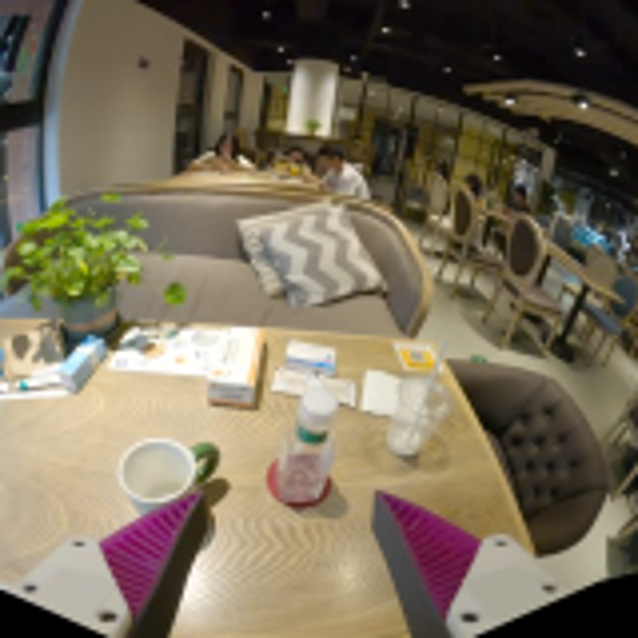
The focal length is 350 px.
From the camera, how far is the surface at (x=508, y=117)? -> 4.735 m or so.
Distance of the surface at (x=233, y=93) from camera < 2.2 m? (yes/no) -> no
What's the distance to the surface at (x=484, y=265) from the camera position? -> The surface at (x=484, y=265) sits about 2.841 m away.
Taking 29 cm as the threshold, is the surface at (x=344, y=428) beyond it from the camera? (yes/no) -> yes
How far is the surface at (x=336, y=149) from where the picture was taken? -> Its depth is about 2.739 m.
